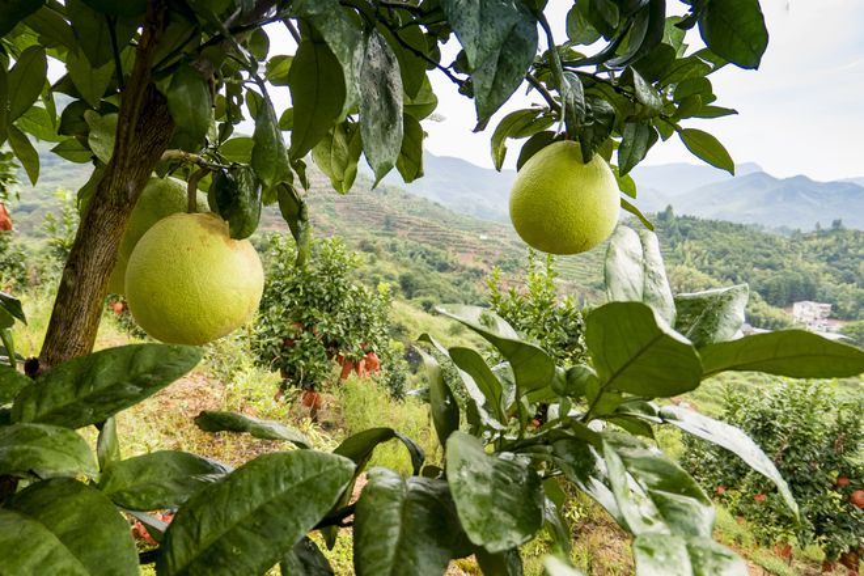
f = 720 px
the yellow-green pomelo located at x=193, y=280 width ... 13.4 cm.
